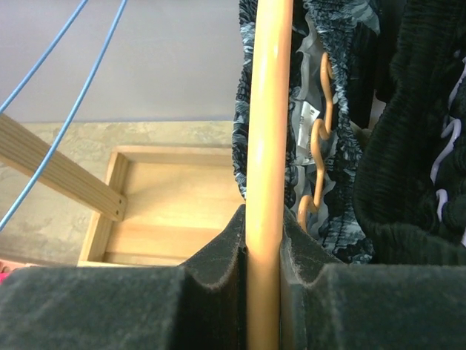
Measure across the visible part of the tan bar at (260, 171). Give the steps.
True size ≈ 1.2 cm
Opposite edges: (247, 171), (285, 172)
Size in the image = √((285 − 247)² + (172 − 171)²) = 38 px
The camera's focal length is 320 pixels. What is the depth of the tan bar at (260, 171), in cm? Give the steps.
Depth = focal length × true size ÷ size in the image = 320 × 1.2 ÷ 38 = 10.1 cm
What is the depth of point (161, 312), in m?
0.03
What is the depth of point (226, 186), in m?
0.62
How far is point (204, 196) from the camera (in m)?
0.61
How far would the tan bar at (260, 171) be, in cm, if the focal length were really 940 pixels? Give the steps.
Depth = focal length × true size ÷ size in the image = 940 × 1.2 ÷ 38 = 29.7 cm
